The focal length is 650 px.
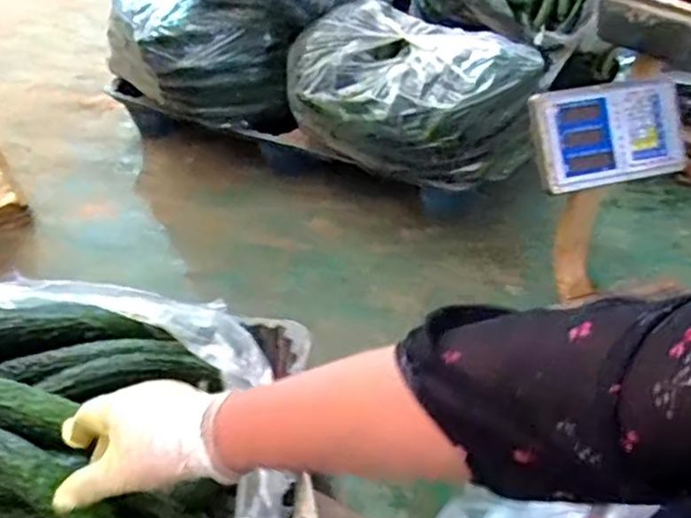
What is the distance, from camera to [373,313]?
117.4 centimetres

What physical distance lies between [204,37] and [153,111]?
1.062ft

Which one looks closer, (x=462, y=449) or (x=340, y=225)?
(x=462, y=449)

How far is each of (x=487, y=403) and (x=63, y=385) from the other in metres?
0.427

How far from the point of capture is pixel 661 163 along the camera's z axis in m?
1.001

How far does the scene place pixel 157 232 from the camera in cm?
138.0

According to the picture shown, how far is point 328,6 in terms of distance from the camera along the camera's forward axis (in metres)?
1.426

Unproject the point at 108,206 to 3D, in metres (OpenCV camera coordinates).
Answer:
(-0.560, -0.123, 1.553)

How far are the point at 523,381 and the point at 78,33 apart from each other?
2365 millimetres

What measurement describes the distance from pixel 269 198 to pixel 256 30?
36.3 cm

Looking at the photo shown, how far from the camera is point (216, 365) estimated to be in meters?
0.702

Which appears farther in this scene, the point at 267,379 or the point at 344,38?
the point at 344,38

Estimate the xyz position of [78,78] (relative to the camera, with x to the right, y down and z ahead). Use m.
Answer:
(-0.827, -0.562, 2.033)

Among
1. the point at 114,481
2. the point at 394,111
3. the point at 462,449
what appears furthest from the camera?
the point at 394,111

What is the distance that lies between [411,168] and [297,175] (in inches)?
12.13

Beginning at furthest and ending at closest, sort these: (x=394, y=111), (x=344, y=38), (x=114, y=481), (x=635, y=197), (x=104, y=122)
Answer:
(x=104, y=122) → (x=635, y=197) → (x=344, y=38) → (x=394, y=111) → (x=114, y=481)

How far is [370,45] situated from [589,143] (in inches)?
20.32

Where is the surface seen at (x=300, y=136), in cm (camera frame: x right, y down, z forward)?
(-9.9, -27.0, 143.5)

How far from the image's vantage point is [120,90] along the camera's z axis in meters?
1.621

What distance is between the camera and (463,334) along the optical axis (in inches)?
14.43

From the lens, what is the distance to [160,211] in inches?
56.85

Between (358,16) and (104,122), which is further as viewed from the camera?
(104,122)

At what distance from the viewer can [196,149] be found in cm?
161.4
